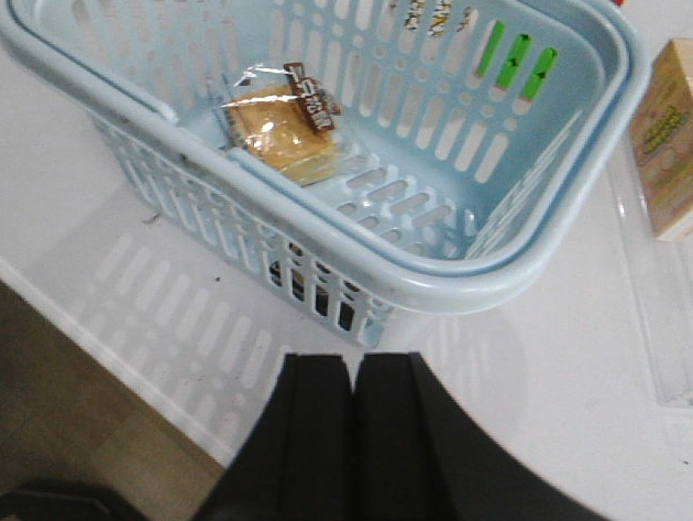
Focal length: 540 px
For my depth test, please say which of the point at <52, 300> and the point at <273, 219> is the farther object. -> the point at <52, 300>
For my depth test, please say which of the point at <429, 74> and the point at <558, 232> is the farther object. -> the point at <429, 74>
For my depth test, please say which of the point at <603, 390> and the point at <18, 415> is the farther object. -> the point at <18, 415>
